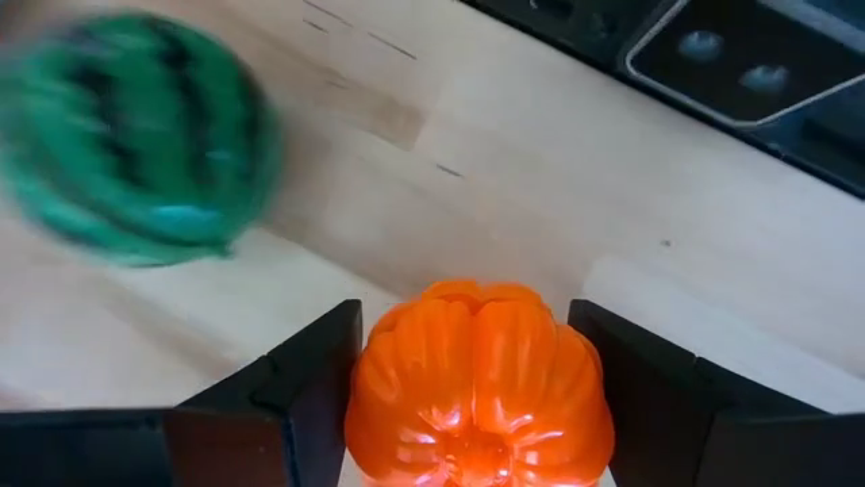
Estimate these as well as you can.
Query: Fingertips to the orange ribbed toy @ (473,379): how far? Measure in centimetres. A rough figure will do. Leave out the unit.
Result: 3
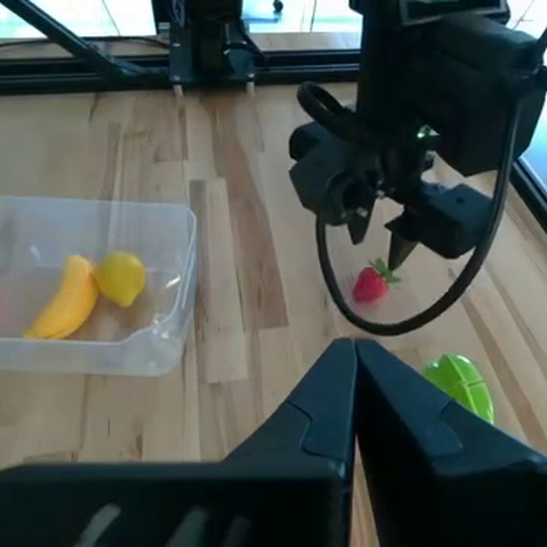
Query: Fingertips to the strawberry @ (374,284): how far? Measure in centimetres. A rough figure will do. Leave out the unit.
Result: 38
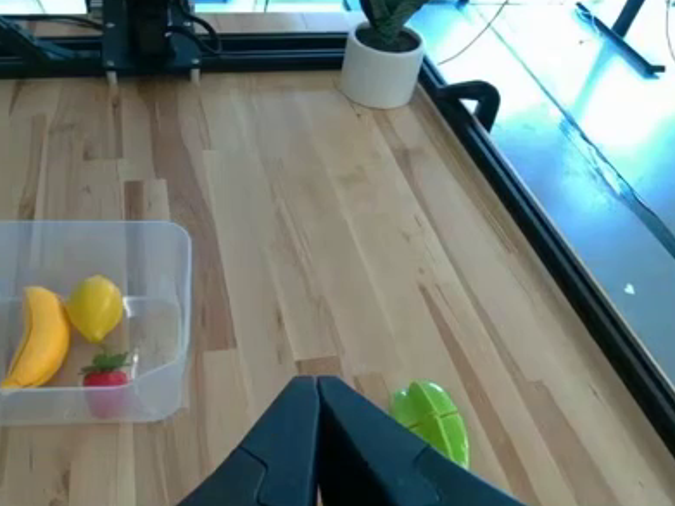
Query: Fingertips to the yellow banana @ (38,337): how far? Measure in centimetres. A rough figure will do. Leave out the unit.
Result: 36
